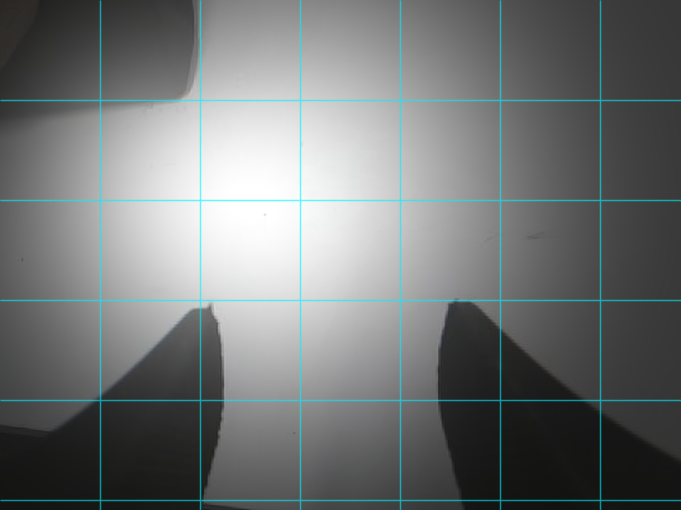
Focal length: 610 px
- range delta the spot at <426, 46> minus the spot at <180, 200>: 7.3 centimetres.
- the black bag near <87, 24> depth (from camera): 40.0 centimetres.
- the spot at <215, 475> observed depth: 32.1 centimetres.
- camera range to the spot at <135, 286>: 37.4 centimetres.
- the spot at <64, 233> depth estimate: 39.3 centimetres.
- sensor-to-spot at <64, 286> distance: 37.4 centimetres.
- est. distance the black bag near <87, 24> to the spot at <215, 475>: 29.4 centimetres.
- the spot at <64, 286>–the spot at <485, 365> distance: 33.7 centimetres.
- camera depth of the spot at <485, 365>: 9.5 centimetres.
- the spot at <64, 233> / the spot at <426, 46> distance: 29.8 centimetres.
